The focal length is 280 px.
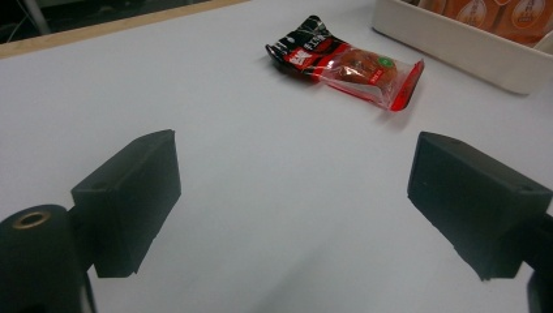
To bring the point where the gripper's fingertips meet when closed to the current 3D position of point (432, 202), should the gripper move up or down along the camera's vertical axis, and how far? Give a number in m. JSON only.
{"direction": "down", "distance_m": 0.019}

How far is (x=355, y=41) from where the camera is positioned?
1.225 ft

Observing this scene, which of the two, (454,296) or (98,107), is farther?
(98,107)

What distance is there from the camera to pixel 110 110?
0.769 ft

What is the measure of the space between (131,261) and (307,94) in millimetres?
237

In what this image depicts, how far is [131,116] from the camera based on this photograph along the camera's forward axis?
231mm

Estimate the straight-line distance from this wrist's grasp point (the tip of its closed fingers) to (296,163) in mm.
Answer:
109

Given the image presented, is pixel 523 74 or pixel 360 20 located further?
pixel 360 20

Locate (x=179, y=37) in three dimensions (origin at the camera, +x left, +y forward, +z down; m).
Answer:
(0.114, 0.332, -0.141)

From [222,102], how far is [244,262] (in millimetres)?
149

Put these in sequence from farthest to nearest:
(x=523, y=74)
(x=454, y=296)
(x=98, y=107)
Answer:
(x=523, y=74) → (x=98, y=107) → (x=454, y=296)

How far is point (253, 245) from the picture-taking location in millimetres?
167

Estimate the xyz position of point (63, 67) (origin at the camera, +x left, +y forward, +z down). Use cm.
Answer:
(20.4, 26.8, -8.6)

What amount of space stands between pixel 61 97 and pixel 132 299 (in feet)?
0.628

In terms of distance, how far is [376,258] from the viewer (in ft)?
0.555

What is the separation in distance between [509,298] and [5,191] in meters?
0.308

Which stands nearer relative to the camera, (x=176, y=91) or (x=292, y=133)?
(x=292, y=133)

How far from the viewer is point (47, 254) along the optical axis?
0.051m

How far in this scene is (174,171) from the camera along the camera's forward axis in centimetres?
8.9

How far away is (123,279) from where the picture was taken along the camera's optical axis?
0.147m

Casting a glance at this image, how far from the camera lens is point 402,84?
0.922 feet

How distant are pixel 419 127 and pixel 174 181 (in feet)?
0.793

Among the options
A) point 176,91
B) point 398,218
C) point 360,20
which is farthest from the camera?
point 360,20

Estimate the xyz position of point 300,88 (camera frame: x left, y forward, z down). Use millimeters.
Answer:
(-24, 285, -69)

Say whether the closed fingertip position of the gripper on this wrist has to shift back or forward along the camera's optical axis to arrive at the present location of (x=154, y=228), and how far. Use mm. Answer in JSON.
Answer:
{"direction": "back", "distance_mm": 30}

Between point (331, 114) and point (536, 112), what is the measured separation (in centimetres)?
22.8

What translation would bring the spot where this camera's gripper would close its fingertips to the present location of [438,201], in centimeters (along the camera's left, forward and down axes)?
(-4.6, -2.1, 1.8)
